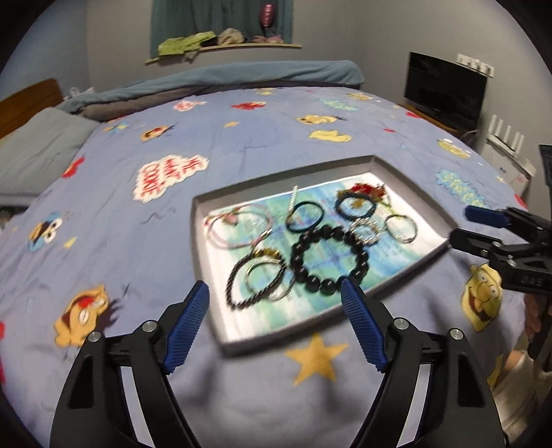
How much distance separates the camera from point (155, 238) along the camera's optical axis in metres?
0.24

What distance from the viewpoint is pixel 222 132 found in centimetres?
48.7

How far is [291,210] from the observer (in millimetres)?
273

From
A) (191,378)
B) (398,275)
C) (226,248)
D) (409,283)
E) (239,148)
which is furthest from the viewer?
(239,148)

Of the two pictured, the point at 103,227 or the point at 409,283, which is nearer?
the point at 409,283

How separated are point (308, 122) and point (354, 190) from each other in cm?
32.8

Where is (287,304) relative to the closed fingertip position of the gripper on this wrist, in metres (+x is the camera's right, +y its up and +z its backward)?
(0.011, -0.034, -0.052)

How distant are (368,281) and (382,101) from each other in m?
1.02

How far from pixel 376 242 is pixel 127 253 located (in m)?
0.31

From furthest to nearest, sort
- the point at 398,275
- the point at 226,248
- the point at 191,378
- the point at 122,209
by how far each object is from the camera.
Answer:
1. the point at 122,209
2. the point at 226,248
3. the point at 398,275
4. the point at 191,378

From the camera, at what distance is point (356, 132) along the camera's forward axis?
483 millimetres

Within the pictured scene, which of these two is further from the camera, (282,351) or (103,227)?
(103,227)

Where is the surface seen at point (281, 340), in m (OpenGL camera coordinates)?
(0.004, -0.094, -0.160)

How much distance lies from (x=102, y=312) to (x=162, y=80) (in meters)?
1.14

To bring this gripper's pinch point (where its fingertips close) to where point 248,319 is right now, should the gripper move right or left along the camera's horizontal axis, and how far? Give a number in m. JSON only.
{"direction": "left", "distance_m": 0.024}

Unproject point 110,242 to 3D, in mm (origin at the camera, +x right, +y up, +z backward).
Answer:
(-237, -21, -237)

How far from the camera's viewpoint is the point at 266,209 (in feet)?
0.91

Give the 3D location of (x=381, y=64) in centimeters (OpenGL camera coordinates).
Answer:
(106.5, 164.5, -146.9)

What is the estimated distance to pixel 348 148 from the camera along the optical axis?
409 millimetres

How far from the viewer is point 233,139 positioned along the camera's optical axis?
0.45 metres

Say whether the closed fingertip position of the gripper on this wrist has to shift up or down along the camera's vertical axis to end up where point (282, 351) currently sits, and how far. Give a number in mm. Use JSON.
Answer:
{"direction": "down", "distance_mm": 67}

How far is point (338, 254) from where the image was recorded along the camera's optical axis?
0.22m

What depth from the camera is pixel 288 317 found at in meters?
0.17

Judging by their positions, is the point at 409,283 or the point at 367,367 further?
the point at 409,283

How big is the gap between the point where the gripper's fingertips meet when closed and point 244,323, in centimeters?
6.8

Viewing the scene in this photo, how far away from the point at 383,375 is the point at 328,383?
0.05 m

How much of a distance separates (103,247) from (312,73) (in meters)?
1.24
